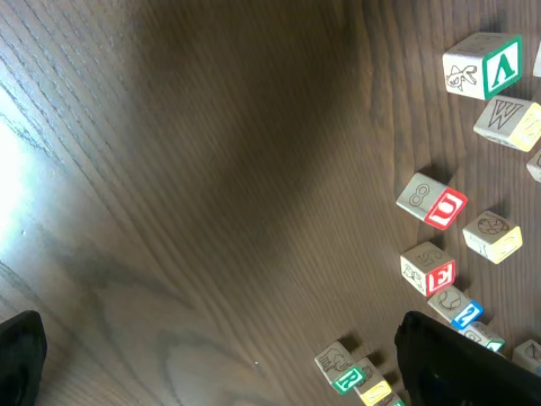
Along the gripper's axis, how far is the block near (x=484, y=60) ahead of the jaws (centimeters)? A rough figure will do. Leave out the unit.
17
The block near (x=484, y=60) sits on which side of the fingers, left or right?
right
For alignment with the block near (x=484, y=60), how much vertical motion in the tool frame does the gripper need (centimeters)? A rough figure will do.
5 up
